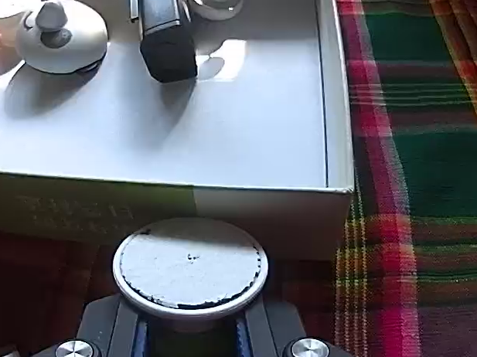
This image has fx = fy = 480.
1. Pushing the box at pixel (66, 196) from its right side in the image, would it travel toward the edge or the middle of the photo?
the edge
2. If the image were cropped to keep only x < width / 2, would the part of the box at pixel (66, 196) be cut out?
no
